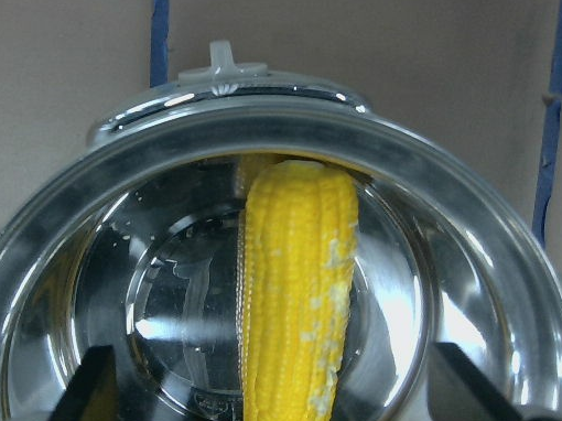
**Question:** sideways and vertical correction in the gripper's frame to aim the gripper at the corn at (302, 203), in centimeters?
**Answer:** Right: 1.9 cm, up: 3.8 cm

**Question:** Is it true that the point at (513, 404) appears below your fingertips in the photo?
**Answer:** Yes

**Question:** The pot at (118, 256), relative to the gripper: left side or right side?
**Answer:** Left

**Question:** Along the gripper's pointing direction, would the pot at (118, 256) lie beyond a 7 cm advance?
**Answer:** Yes

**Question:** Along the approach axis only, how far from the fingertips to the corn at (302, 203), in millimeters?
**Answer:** 63 mm

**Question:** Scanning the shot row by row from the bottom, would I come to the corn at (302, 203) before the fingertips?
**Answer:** No

